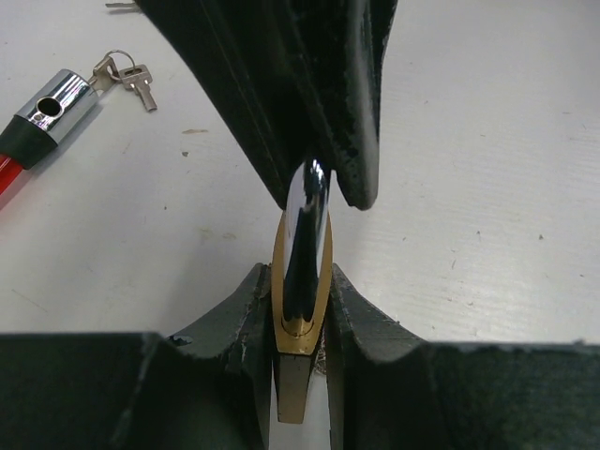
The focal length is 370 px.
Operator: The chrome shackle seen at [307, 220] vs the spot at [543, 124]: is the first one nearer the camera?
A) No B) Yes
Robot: B)
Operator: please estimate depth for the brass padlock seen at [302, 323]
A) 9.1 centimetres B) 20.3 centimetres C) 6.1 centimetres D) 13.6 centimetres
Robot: A)
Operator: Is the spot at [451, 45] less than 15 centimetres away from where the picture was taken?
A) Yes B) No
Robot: B)
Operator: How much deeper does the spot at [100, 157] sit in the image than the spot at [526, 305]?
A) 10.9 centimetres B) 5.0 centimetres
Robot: B)
